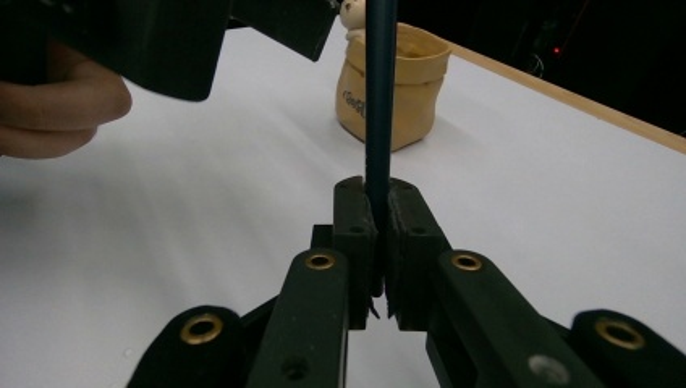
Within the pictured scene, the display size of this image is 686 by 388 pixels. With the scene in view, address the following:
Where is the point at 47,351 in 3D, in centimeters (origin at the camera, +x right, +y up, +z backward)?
(-12.7, -6.8, -15.1)

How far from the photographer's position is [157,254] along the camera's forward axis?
7.59 inches

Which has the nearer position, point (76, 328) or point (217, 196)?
point (76, 328)

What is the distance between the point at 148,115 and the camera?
0.30 m

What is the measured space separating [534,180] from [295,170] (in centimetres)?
18.3

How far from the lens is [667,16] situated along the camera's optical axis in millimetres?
1251

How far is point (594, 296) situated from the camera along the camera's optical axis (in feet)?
0.63

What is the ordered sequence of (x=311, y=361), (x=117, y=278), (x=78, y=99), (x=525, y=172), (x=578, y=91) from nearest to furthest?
1. (x=311, y=361)
2. (x=78, y=99)
3. (x=117, y=278)
4. (x=525, y=172)
5. (x=578, y=91)

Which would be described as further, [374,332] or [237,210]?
[237,210]

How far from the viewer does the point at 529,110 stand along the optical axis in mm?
359

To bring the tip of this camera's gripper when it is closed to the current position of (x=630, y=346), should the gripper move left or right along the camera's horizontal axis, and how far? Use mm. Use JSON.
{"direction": "right", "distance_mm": 33}

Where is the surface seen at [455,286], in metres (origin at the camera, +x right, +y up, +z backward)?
(0.020, -0.017, -0.062)

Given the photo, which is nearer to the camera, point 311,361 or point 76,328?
point 311,361

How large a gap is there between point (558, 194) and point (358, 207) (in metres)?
0.24

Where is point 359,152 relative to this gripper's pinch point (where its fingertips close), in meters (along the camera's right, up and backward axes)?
(0.005, 0.039, -0.168)

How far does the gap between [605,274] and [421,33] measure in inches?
8.32

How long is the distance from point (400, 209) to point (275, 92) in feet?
0.98

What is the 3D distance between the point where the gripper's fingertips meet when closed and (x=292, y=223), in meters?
0.11

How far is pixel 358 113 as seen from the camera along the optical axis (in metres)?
0.28

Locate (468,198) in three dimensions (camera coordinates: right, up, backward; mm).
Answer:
(89, -3, -248)

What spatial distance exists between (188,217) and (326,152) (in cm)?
11.3

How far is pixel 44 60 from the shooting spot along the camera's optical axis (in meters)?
0.14

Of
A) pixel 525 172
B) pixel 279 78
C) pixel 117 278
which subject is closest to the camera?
pixel 117 278

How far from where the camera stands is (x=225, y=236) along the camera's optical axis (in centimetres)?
20.5

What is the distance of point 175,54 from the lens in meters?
0.07

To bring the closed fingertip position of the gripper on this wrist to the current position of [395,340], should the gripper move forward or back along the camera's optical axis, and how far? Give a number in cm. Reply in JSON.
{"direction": "forward", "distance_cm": 5.3}

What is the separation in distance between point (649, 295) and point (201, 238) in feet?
0.84
